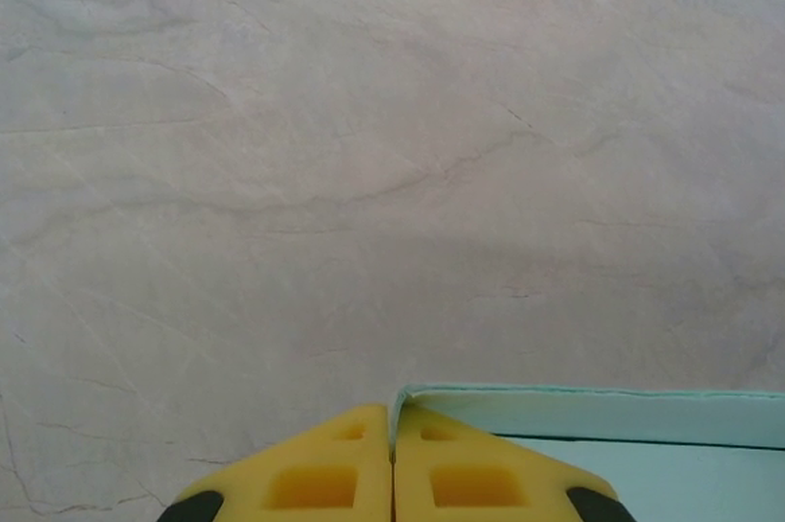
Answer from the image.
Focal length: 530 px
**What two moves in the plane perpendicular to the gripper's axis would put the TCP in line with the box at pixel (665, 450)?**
Right by 6.1 cm, down by 2.1 cm.

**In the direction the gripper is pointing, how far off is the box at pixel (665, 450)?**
1.5 cm.

